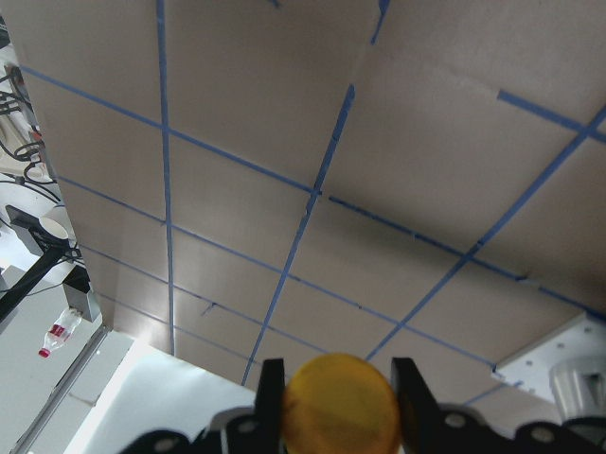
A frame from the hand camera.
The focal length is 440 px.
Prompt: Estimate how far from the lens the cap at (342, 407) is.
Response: 13.1 centimetres.

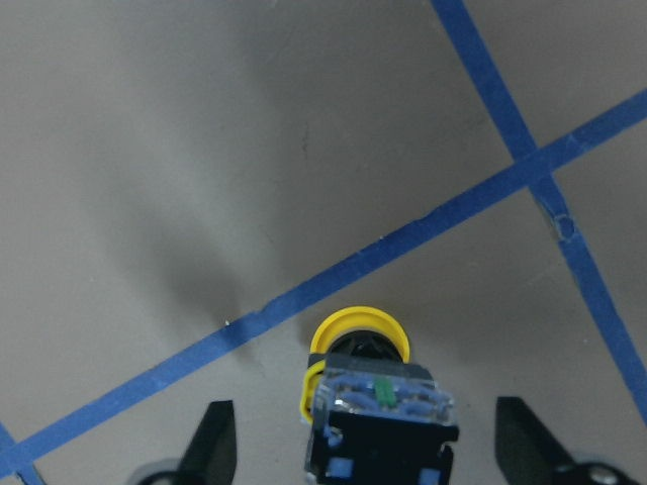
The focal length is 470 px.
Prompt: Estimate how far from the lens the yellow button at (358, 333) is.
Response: 16.8 centimetres.

